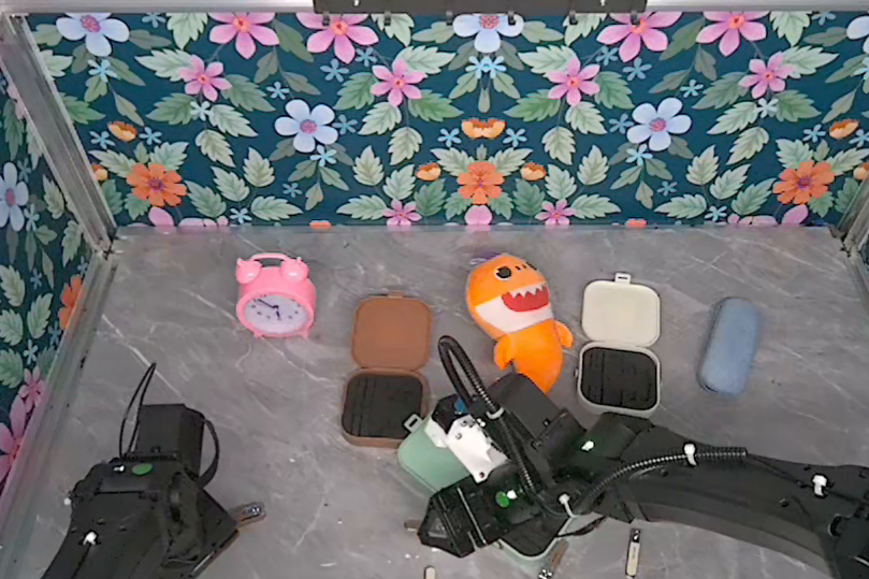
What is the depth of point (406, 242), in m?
1.220
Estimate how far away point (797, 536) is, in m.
0.504
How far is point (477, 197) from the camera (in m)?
1.217
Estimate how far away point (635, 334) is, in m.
1.095
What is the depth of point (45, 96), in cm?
105.3
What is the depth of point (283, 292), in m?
1.038
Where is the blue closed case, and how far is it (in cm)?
(737, 326), 109.2 cm
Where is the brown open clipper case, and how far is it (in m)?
(385, 390), 1.034 m
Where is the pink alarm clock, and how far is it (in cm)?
(276, 294), 104.4 cm
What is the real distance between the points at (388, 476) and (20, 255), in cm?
58.3
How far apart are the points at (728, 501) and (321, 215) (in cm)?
83.5
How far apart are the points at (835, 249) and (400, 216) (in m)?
0.684
